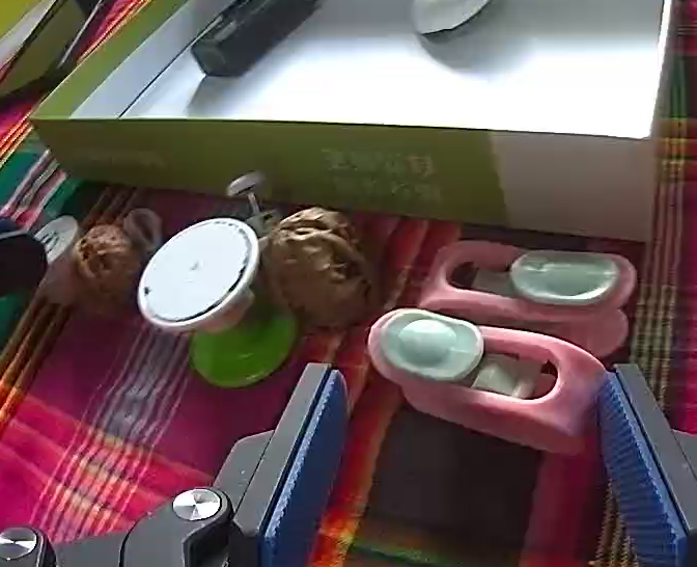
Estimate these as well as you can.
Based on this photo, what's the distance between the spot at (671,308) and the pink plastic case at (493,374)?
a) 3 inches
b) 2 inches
b) 2 inches
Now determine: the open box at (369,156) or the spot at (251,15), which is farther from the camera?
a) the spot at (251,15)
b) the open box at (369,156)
a) the spot at (251,15)
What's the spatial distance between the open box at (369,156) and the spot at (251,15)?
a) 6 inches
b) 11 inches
a) 6 inches
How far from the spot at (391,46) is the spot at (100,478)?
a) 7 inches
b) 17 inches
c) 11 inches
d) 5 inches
a) 7 inches
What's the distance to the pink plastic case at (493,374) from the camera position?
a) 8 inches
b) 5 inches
b) 5 inches
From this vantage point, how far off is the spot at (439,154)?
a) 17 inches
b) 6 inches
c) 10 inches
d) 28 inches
b) 6 inches
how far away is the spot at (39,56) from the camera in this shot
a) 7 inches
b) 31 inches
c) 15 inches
c) 15 inches
